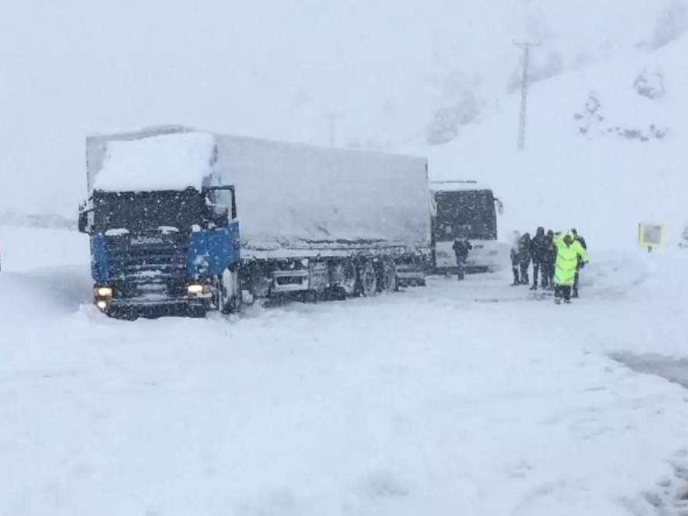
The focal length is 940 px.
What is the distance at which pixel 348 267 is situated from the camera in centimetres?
2233

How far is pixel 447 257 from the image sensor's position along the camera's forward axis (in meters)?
29.2

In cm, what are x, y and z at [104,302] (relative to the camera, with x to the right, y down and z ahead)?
(-413, 76, 1629)

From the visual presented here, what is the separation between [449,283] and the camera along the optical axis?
93.0ft

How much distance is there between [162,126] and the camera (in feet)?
58.7

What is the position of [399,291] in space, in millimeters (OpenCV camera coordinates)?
(1484, 885, 25123)

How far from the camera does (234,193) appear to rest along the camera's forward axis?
17.1m

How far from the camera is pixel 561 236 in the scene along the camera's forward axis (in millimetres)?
19978

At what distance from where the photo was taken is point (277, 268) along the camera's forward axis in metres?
19.7

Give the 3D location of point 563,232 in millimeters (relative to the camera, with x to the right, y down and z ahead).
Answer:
(4771, -545, 20494)

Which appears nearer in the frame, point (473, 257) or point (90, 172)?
point (90, 172)

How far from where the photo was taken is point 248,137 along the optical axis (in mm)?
18705

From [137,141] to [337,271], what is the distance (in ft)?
20.7

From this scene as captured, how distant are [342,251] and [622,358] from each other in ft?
34.0

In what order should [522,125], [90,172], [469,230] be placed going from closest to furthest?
[90,172] < [469,230] < [522,125]

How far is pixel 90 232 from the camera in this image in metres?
16.5

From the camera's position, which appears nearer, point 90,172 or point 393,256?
point 90,172

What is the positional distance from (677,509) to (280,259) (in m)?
13.9

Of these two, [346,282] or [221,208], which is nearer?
[221,208]

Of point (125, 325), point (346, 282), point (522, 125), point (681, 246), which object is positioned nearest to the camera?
point (125, 325)

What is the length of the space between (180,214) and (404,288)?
11270 millimetres

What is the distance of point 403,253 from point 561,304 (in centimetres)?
590

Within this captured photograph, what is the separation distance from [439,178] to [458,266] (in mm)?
32990
